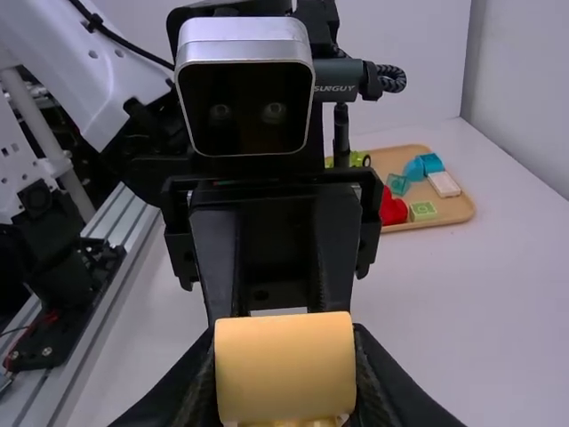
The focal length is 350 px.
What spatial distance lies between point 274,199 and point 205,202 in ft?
0.093

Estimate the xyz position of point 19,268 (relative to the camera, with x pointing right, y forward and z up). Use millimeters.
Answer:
(-286, 370, -54)

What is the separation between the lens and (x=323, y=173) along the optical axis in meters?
0.162

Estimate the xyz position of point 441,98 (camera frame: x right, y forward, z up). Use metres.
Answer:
(0.352, 0.784, 0.270)

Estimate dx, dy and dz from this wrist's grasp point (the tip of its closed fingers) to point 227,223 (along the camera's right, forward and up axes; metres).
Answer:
(-0.024, 0.043, 0.032)

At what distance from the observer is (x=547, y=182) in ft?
1.945

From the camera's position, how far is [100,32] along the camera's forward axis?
0.763 feet

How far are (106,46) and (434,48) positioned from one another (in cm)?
69.5

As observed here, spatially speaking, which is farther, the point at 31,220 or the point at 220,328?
the point at 31,220

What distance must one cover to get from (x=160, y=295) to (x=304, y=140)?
433 millimetres

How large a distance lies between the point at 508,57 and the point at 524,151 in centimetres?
17.9

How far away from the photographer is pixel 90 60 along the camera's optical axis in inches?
8.68

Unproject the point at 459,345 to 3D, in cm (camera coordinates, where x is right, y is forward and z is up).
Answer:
(17.9, 35.7, -13.2)

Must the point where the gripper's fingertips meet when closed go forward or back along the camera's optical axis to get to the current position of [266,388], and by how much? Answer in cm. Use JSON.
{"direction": "back", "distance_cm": 1.7}

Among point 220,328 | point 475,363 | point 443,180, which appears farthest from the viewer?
point 443,180

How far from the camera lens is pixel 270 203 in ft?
0.473

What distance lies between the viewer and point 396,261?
1.548ft

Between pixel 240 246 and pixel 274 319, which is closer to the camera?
pixel 274 319

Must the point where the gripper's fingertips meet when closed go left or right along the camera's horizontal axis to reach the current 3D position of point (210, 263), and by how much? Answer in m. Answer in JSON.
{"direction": "left", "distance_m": 0.028}

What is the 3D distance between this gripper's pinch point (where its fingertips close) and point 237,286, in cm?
3.6

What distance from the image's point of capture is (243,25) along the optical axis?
11.0cm

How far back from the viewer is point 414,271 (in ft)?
1.481

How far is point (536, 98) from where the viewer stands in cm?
59.3

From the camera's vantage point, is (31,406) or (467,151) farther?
(467,151)

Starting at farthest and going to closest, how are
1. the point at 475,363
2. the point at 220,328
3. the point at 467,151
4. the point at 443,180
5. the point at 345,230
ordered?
1. the point at 467,151
2. the point at 443,180
3. the point at 475,363
4. the point at 345,230
5. the point at 220,328

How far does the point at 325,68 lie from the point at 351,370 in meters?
0.095

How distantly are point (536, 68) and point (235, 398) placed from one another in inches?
28.61
